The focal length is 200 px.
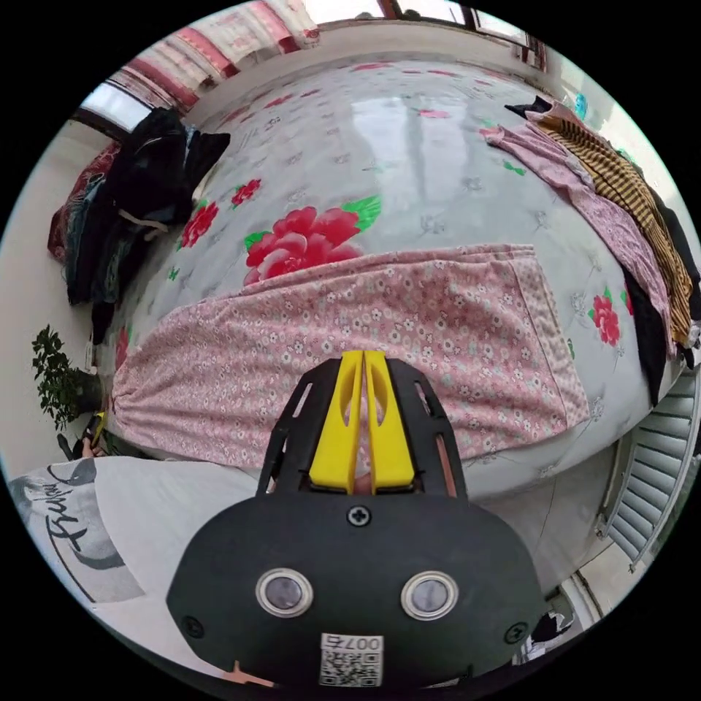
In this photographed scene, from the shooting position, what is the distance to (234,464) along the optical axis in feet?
0.86

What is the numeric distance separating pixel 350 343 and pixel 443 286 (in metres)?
0.13

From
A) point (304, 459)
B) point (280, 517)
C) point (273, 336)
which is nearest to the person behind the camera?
point (280, 517)

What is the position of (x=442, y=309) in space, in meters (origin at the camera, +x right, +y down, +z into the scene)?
(0.104, -0.054, 0.214)

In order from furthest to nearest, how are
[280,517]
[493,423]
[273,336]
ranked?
[273,336] → [493,423] → [280,517]

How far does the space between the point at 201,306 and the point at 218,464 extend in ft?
0.90

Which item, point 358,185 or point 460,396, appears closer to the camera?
point 460,396

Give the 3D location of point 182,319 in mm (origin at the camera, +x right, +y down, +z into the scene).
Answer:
(-308, -69, 296)

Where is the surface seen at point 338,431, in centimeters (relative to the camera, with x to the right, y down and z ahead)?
(-0.5, 2.7, 7.4)

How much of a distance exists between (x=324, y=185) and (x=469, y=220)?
0.25m

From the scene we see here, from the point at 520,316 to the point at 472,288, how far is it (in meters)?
0.07

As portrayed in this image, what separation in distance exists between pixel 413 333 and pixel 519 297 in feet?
0.48

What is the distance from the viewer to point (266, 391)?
0.836ft

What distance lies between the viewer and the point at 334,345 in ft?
0.80

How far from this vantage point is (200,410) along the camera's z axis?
0.28m

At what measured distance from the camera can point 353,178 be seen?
275mm

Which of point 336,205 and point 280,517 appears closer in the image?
point 280,517

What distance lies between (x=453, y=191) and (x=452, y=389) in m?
0.29

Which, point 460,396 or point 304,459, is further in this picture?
point 460,396

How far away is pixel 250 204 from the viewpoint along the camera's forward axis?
33.4cm

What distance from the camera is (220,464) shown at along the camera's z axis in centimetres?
27.8

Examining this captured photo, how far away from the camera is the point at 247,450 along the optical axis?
0.856 ft

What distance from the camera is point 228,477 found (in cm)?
27.0
